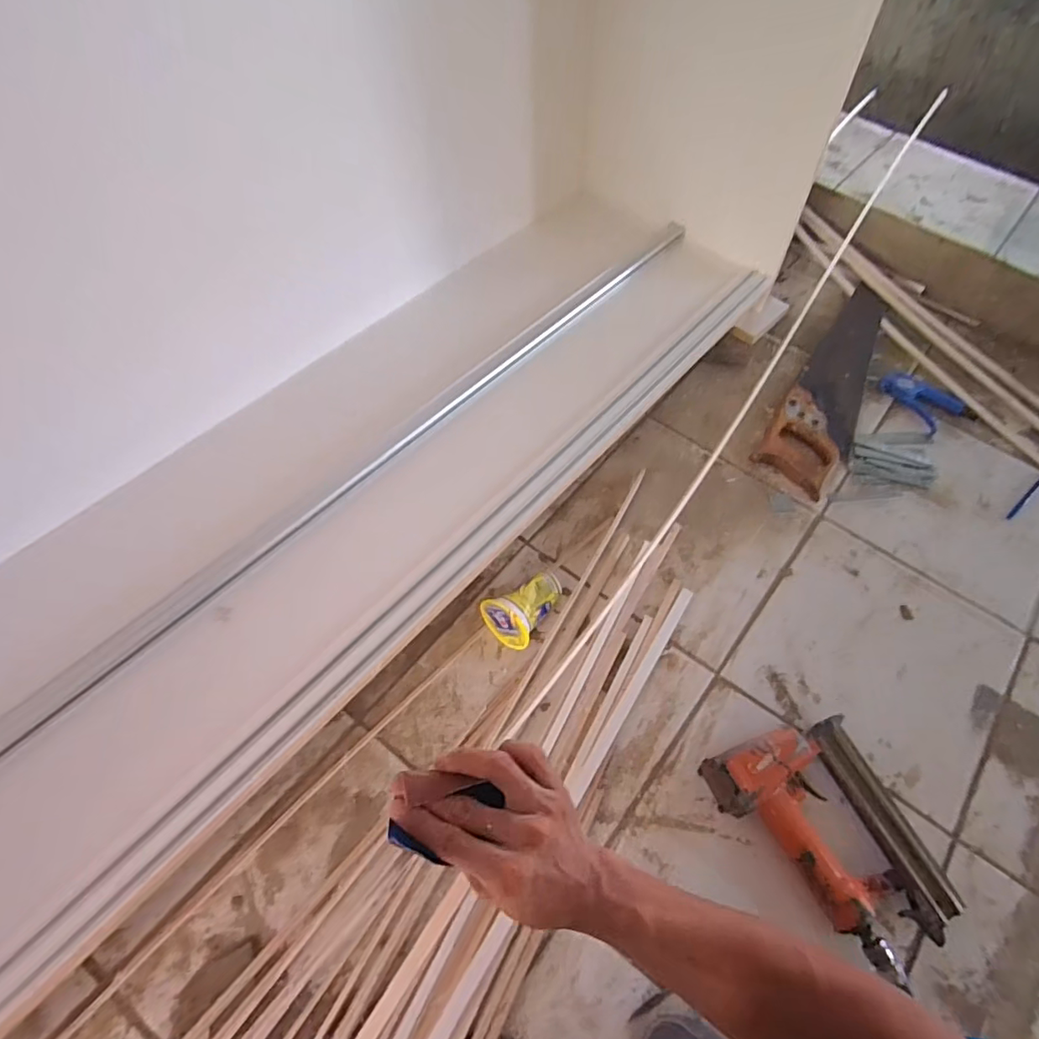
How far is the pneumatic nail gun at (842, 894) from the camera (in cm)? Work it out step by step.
Opposite edges: (747, 740), (910, 990)
Physical size: about 30.9 cm
Size in pixels = sqrt((910 - 747)^2 + (990 - 740)^2) = 298 px
Focal length: about 550 px
Depth = focal length * physical size / size in pixels = 550 * 30.9 / 298 = 57.0 cm
